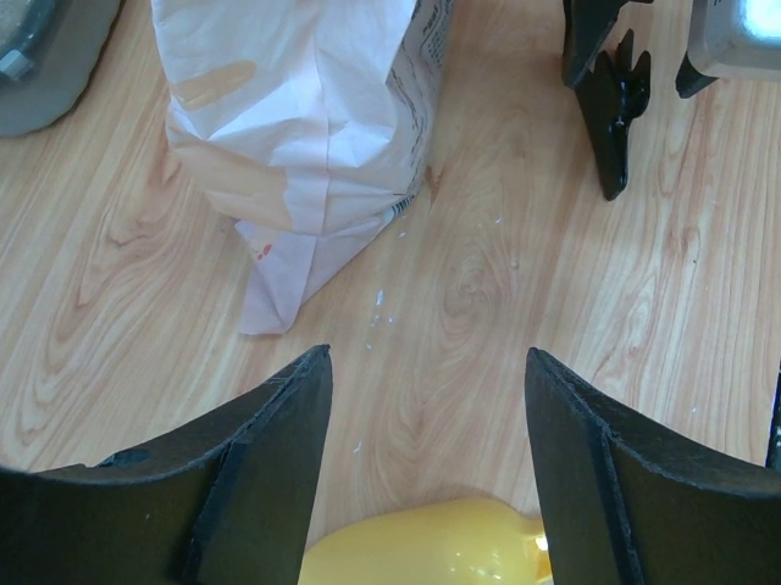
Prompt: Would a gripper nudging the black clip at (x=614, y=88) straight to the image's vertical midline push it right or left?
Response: Left.

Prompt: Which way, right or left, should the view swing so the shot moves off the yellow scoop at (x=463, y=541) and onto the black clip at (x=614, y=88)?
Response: Right.

